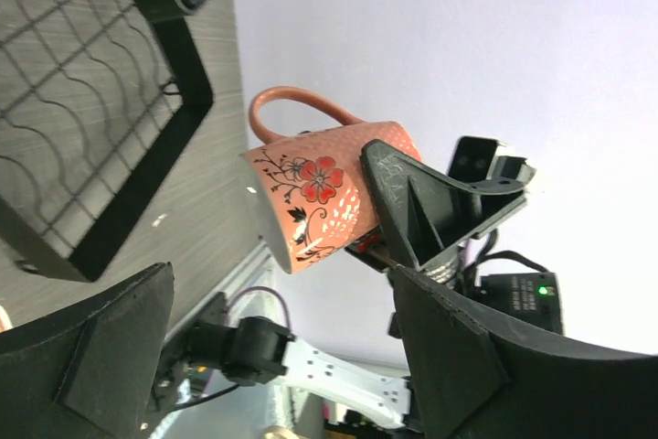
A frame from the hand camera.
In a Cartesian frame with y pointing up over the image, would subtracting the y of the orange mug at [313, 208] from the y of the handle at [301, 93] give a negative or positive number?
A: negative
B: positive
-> B
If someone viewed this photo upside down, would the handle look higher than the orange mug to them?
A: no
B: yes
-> A
